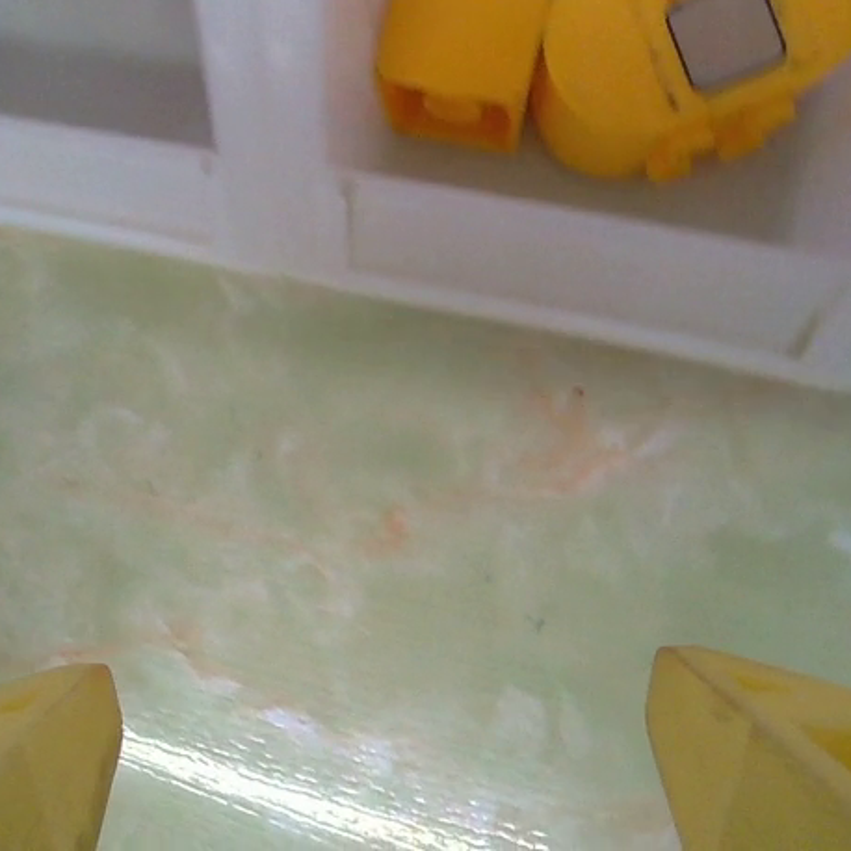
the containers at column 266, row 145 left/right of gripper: left
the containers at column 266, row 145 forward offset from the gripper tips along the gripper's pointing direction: 3 inches
